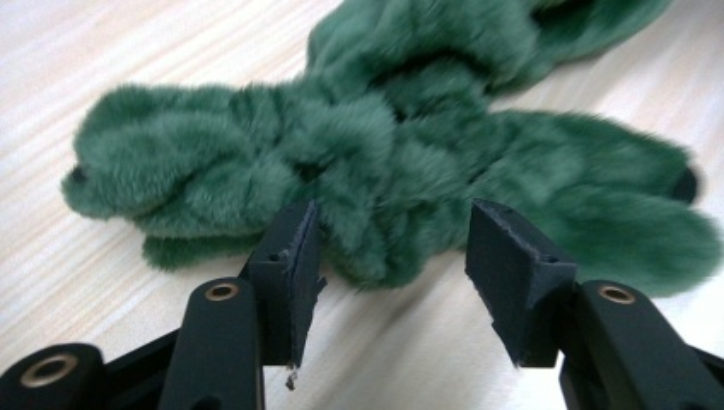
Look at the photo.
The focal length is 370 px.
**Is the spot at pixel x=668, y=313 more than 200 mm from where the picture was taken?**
No

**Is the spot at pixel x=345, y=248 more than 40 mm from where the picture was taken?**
Yes

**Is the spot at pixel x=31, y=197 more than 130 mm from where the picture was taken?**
Yes

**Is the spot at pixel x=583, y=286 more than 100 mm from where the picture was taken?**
No

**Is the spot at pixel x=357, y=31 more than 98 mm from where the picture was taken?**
Yes

